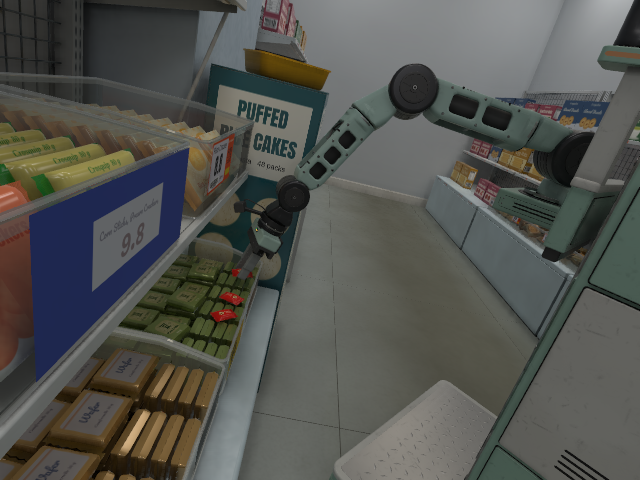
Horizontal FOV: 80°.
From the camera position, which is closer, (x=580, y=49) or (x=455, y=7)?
(x=580, y=49)

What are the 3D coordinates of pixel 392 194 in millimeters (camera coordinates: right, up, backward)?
(823, 516, -4326)

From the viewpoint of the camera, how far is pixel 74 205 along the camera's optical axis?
256 mm

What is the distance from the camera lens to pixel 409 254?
9.252 ft

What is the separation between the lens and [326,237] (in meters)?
2.736

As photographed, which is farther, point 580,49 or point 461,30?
point 461,30

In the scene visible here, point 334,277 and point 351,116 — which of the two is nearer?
point 351,116

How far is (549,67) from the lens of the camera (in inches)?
142.79

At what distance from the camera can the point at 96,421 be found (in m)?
0.502

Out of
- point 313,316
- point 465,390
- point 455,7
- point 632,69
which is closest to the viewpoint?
point 632,69

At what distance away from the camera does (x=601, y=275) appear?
0.498 meters

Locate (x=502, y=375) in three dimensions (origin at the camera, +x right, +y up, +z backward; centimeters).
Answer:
(80.3, -59.6, -167.7)

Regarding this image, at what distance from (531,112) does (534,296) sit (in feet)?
5.461

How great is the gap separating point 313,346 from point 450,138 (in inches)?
130.10

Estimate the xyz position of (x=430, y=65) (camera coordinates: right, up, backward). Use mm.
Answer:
(1115, 1761, -3848)

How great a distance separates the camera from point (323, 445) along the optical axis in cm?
113.0

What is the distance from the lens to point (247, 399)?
2.322ft

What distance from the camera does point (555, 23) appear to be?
3694 millimetres

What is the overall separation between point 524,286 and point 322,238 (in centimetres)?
130.5

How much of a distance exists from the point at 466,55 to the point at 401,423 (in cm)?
382.4

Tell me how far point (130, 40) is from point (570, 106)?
2.855 m

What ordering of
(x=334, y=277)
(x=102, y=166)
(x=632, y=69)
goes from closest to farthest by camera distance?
(x=102, y=166)
(x=632, y=69)
(x=334, y=277)

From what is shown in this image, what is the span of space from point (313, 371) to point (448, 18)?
12.168 feet
